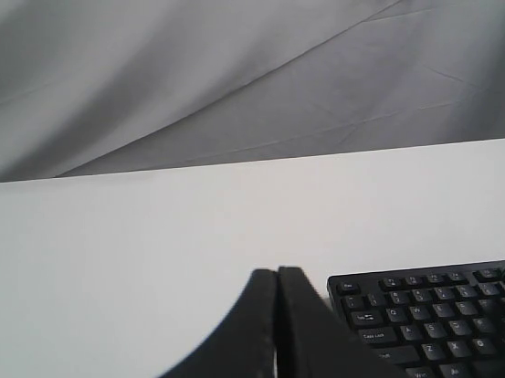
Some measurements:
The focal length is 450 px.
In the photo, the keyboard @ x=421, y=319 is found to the right of the gripper.
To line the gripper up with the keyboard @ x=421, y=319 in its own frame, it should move 112 millimetres to the right and 136 millimetres down.
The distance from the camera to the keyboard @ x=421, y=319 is 346 millimetres.
